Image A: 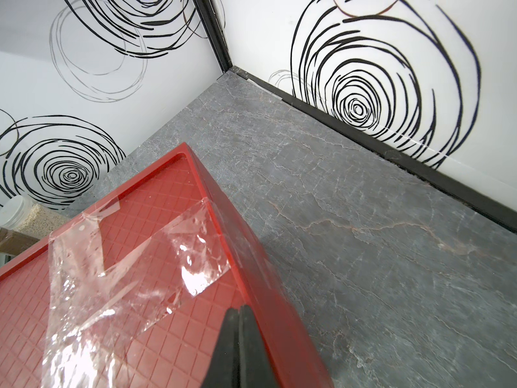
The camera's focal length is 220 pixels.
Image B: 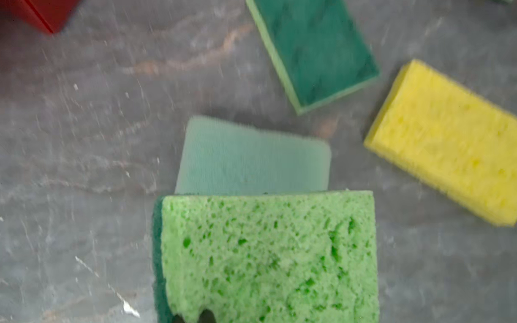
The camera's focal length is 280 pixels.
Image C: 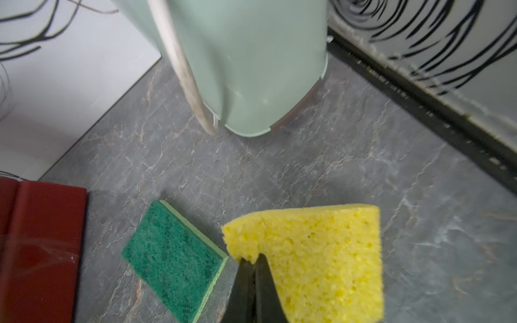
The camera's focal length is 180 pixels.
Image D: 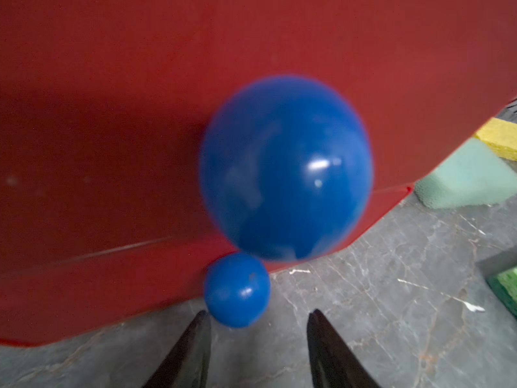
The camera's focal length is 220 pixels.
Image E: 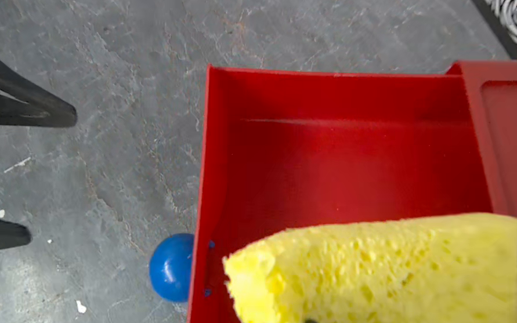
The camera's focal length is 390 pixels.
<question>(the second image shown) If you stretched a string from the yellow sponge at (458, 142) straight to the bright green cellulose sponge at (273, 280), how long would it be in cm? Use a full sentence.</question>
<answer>The distance from the yellow sponge at (458, 142) to the bright green cellulose sponge at (273, 280) is 22.3 cm.</answer>
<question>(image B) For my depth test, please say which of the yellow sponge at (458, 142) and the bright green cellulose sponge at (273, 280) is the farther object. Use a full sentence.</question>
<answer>For the yellow sponge at (458, 142) versus the bright green cellulose sponge at (273, 280), the deeper object is the yellow sponge.</answer>
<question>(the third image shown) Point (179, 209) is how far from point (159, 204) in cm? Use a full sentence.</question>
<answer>distance from point (159, 204) to point (179, 209) is roughly 2.4 cm</answer>
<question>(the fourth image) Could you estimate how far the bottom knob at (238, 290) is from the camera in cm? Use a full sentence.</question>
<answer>The bottom knob at (238, 290) is at a depth of 9.0 cm.</answer>
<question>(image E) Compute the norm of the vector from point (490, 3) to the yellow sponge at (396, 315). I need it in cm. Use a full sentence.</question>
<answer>The distance from point (490, 3) to the yellow sponge at (396, 315) is 52.0 cm.</answer>
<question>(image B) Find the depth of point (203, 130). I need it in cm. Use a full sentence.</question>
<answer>Point (203, 130) is at a depth of 21.5 cm.</answer>
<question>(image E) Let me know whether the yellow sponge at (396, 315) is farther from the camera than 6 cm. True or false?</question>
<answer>True.</answer>
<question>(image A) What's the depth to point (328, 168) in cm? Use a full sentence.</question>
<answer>Measured from the camera, point (328, 168) is 38.1 cm away.</answer>
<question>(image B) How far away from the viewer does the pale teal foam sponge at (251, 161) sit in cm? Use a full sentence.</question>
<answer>The distance from the camera to the pale teal foam sponge at (251, 161) is 21.8 cm.</answer>
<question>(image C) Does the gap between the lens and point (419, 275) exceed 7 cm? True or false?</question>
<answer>True.</answer>
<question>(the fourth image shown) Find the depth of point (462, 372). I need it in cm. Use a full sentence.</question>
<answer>Point (462, 372) lies at roughly 13.5 cm from the camera.</answer>
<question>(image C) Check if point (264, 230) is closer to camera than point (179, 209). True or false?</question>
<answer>True.</answer>
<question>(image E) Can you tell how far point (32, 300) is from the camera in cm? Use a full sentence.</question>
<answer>Relative to the camera, point (32, 300) sits at a depth of 37.5 cm.</answer>
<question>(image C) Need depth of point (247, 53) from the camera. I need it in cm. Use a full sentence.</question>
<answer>Measured from the camera, point (247, 53) is 11.0 cm away.</answer>
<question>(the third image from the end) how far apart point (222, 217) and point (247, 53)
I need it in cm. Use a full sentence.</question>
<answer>The estimated distance from point (247, 53) to point (222, 217) is 15.7 cm.</answer>
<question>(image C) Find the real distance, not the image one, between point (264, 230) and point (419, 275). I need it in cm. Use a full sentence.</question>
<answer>Point (264, 230) and point (419, 275) are 13.7 cm apart.</answer>
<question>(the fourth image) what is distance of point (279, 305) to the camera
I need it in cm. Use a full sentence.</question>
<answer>Relative to the camera, point (279, 305) sits at a depth of 13.7 cm.</answer>
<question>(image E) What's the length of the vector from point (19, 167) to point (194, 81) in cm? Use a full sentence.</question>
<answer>The distance of point (19, 167) from point (194, 81) is about 18.8 cm.</answer>
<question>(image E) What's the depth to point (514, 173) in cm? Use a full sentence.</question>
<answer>Point (514, 173) appears at a camera distance of 16.9 cm.</answer>
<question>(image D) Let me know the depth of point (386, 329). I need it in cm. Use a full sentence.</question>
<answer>The depth at point (386, 329) is 14.1 cm.</answer>
